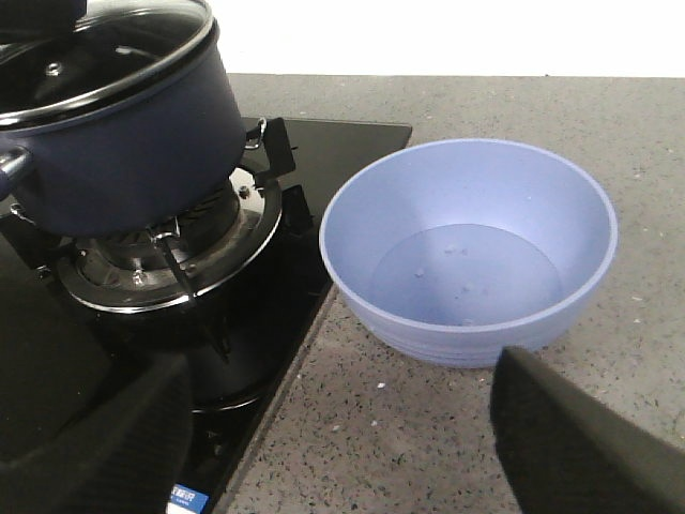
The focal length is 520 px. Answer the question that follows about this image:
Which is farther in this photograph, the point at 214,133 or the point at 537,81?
the point at 537,81

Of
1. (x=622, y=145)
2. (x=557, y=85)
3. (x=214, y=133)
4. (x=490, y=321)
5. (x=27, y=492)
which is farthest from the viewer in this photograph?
(x=557, y=85)

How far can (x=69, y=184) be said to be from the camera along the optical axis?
299 mm

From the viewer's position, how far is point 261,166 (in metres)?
0.433

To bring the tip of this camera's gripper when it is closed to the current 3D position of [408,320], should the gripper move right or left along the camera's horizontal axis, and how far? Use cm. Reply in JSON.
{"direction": "right", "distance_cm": 2.6}

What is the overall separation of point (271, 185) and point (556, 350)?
0.807 feet

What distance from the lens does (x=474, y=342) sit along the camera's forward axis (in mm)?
224

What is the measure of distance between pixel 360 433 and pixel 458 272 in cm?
11.7

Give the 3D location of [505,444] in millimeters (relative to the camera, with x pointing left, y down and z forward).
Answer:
(-33, 41, 109)

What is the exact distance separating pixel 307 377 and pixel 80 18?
0.828 feet

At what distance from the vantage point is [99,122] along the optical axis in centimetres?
27.8

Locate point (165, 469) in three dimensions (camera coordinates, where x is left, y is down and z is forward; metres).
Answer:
(0.033, 0.041, 0.097)

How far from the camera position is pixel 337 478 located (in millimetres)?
260

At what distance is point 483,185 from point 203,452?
0.223 metres

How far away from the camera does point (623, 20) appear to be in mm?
461

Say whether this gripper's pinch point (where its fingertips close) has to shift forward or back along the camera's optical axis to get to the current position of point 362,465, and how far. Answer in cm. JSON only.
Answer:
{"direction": "forward", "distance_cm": 14.6}

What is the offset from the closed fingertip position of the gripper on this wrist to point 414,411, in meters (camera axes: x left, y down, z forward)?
(-0.035, 0.056, 0.162)

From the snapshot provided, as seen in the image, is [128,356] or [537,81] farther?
[537,81]

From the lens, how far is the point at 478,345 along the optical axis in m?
0.226

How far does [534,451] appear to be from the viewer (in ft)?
0.312

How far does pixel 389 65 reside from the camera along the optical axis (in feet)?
1.834

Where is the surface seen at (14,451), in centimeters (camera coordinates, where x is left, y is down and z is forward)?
(18.9, 11.7, 30.1)

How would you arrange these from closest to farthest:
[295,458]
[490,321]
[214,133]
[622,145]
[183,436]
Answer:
[183,436], [295,458], [490,321], [214,133], [622,145]

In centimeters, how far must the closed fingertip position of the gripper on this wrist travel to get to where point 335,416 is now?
17.8

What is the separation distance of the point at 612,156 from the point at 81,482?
0.422 m

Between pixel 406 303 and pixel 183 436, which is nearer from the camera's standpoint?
pixel 183 436

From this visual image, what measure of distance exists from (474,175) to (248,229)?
169 mm
